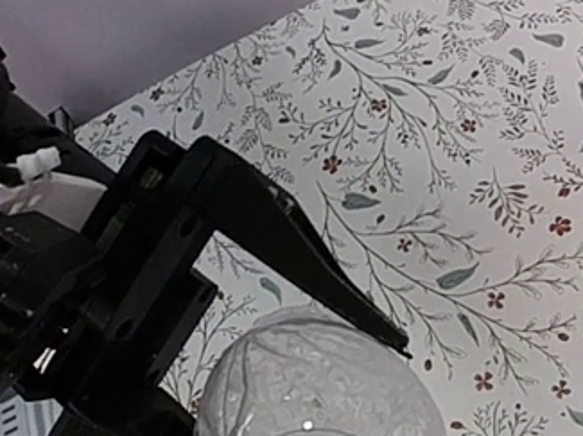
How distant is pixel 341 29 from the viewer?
0.639 m

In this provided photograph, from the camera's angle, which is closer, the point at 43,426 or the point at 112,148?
the point at 43,426

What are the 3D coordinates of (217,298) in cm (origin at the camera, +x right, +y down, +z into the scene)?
(-6.1, 6.7, 50.7)

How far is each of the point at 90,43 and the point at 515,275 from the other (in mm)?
539

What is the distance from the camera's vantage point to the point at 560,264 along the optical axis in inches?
16.77

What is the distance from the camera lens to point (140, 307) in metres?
0.191

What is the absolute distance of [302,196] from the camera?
53.6cm

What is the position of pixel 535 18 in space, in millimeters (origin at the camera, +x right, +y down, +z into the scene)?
(246, -199, 562)

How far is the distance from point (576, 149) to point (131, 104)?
48.1cm

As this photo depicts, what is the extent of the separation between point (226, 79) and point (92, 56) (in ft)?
0.601

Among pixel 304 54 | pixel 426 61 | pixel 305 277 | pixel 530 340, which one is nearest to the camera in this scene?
pixel 305 277

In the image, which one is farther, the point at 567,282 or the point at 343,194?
the point at 343,194

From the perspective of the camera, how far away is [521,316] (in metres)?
0.416

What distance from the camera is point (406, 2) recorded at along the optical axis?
0.632m

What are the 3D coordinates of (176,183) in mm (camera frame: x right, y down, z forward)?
(-35, -10, 183)

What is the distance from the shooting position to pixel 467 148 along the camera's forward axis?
1.667 feet

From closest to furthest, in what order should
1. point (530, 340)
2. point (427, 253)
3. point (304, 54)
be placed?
point (530, 340) < point (427, 253) < point (304, 54)

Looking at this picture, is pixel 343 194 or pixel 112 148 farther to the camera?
pixel 112 148

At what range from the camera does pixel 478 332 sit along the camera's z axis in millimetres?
421

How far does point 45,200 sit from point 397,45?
0.476 meters

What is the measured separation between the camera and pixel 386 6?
2.095 feet

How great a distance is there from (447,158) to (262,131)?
18.5cm

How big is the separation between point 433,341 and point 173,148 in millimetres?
301
